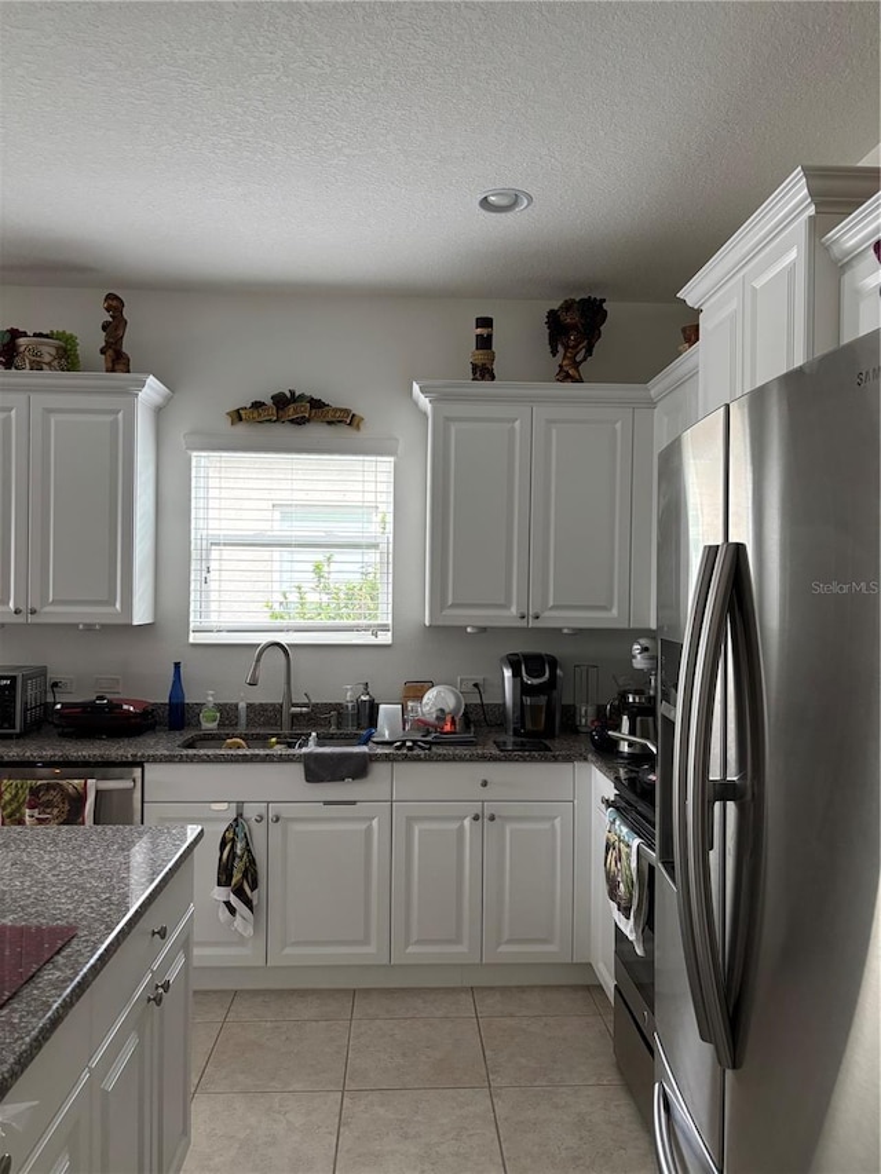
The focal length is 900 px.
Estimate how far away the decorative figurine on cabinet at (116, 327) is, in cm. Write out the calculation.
Edge pixels: (111, 292), (116, 373)
Real size: about 34.1 cm
Apparent size = sqrt((116 - 111)^2 + (373 - 292)^2) = 81 px
Depth = focal length * real size / apparent size = 900 * 34.1 / 81 = 378.9 cm
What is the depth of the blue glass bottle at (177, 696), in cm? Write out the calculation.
Edge pixels: (177, 660), (176, 731)
Real size: about 30.0 cm
Apparent size = sqrt((177 - 176)^2 + (731 - 660)^2) = 71 px
Depth = focal length * real size / apparent size = 900 * 30.0 / 71 = 380.3 cm
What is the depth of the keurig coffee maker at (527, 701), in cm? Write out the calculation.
Edge pixels: (530, 652), (530, 739)
Real size: about 35.4 cm
Apparent size = 739 - 652 = 87 px
Depth = focal length * real size / apparent size = 900 * 35.4 / 87 = 366.2 cm
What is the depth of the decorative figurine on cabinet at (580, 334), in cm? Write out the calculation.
Edge pixels: (578, 298), (578, 383)
Real size: about 36.0 cm
Apparent size = 383 - 298 = 85 px
Depth = focal length * real size / apparent size = 900 * 36.0 / 85 = 381.2 cm
